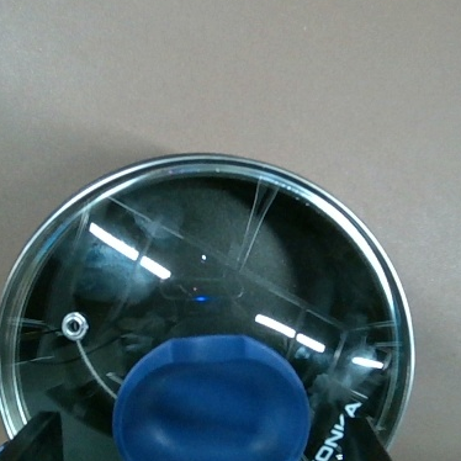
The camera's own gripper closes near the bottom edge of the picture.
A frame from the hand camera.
<question>What's the fingertip-to-target distance if the target is the lid seen at (x=202, y=312), in centimetres?</question>
<answer>7 centimeters.</answer>
